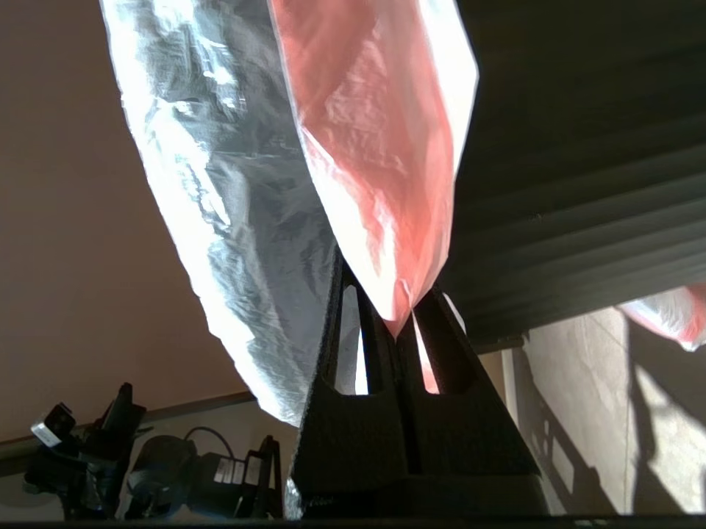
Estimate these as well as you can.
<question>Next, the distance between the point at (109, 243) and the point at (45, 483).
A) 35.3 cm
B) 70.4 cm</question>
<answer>A</answer>
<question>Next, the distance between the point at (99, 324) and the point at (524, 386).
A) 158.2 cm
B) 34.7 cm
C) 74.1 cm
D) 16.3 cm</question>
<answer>C</answer>
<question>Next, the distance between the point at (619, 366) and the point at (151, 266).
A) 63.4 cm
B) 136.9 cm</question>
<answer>A</answer>
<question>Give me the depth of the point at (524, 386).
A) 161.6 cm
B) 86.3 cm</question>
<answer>B</answer>
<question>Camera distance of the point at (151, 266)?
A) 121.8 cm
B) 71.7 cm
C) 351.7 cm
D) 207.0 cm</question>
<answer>B</answer>
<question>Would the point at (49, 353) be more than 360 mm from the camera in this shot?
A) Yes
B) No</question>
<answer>A</answer>
